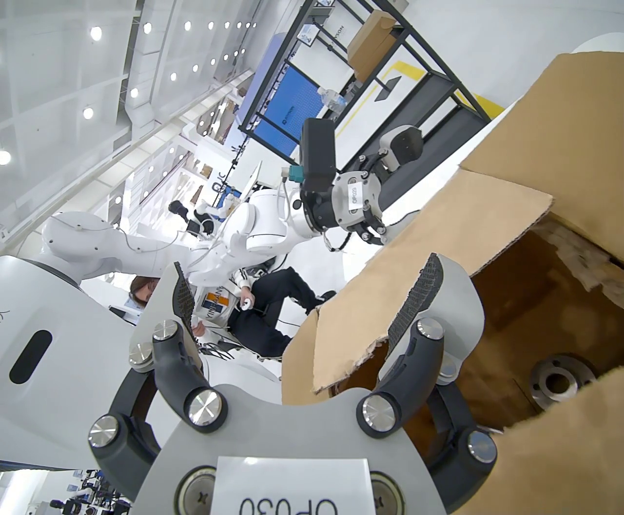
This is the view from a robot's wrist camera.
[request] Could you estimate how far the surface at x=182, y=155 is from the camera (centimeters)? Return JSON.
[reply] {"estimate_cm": 514.3}
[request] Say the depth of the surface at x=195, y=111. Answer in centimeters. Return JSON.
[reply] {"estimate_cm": 507.6}
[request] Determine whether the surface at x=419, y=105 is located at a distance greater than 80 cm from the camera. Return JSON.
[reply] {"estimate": true}
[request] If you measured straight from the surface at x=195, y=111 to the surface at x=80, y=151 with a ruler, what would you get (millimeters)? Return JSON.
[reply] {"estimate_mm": 2339}
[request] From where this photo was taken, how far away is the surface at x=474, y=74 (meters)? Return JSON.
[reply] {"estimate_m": 1.351}
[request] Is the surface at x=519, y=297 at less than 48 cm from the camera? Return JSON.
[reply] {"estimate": true}
